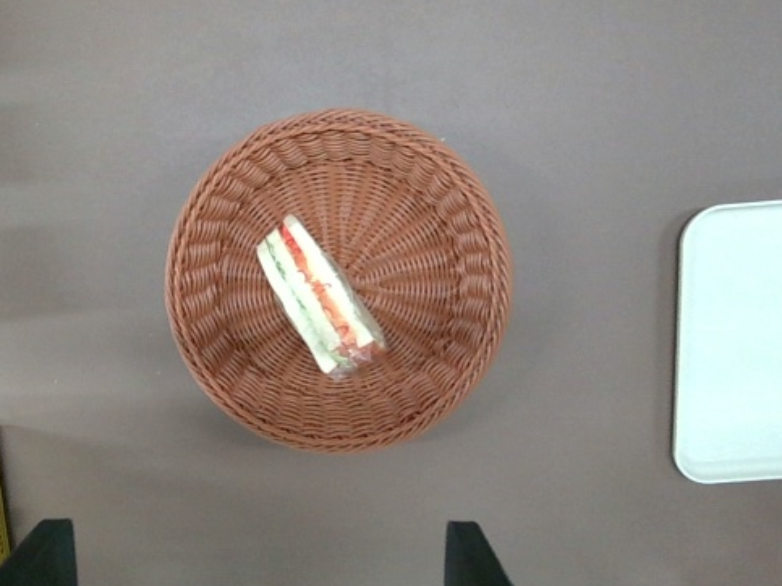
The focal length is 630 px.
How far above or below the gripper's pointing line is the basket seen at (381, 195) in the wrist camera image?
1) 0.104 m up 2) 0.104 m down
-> 1
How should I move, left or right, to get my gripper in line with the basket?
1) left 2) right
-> 2
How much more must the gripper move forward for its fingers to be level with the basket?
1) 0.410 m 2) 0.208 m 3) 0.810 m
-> 1
